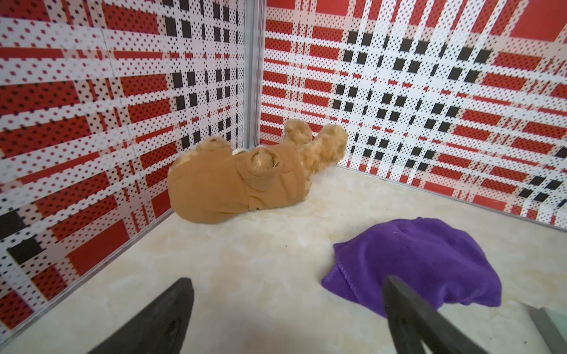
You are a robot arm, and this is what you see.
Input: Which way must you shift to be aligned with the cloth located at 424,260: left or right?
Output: right
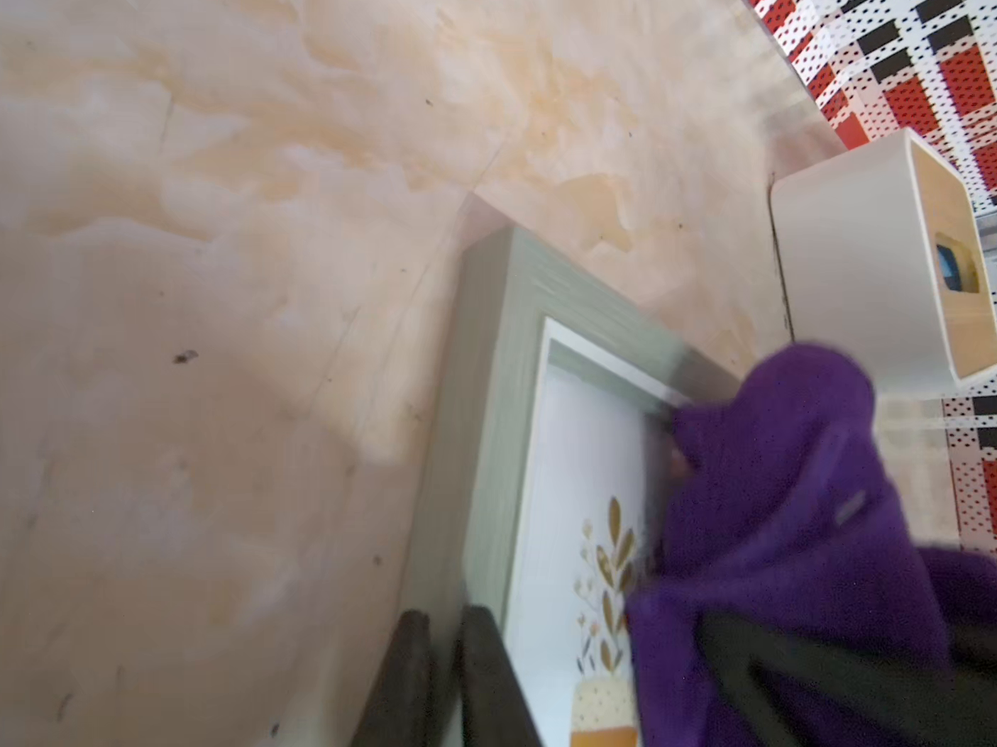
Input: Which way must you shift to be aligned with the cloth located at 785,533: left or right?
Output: right
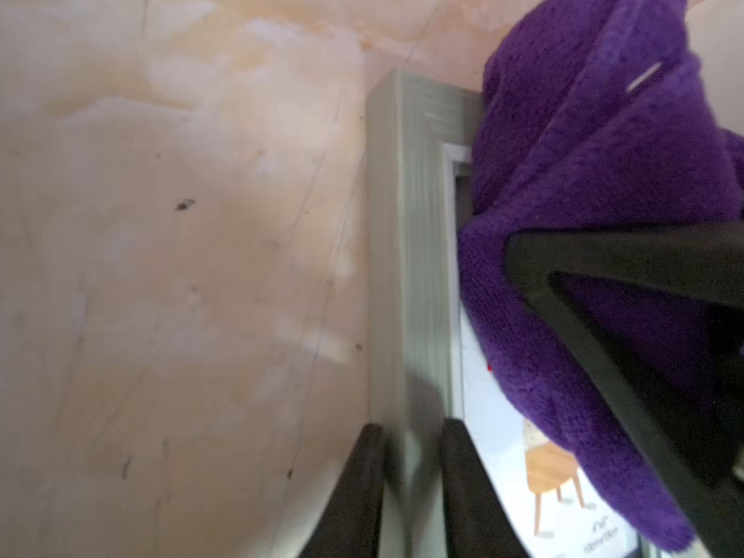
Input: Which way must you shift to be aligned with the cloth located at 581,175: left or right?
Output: right
